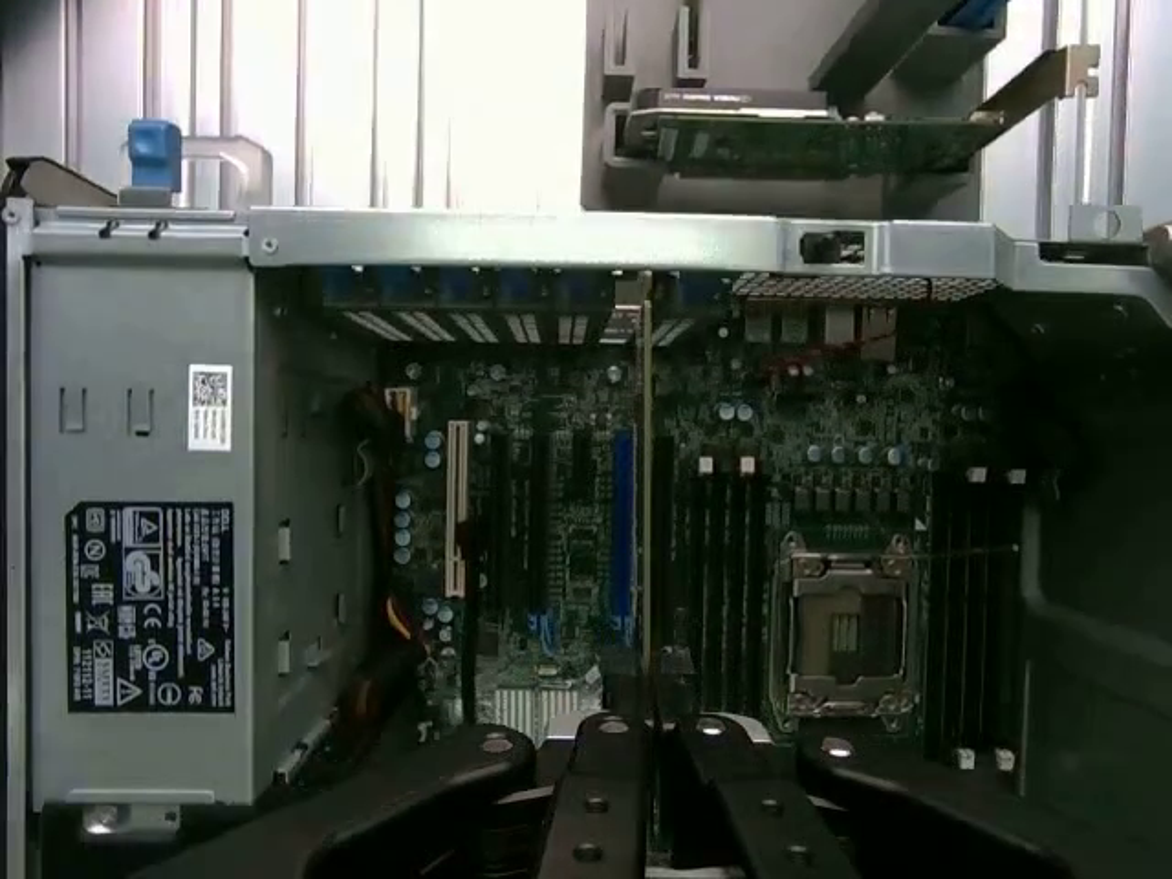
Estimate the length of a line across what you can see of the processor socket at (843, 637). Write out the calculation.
Real size ≈ 8.4 cm
Edge pixels: (843, 553), (843, 716)
Size in the image = 716 - 553 = 163 px
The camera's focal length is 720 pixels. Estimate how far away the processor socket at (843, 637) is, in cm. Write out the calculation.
Distance = focal length * real size / size in the image = 720 * 8.4 / 163 = 37.1 cm
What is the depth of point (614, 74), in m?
0.35
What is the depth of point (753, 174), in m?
0.36
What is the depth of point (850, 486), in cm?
36.9
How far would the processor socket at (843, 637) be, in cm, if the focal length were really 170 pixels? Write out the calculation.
Distance = focal length * real size / size in the image = 170 * 8.4 / 163 = 8.8 cm
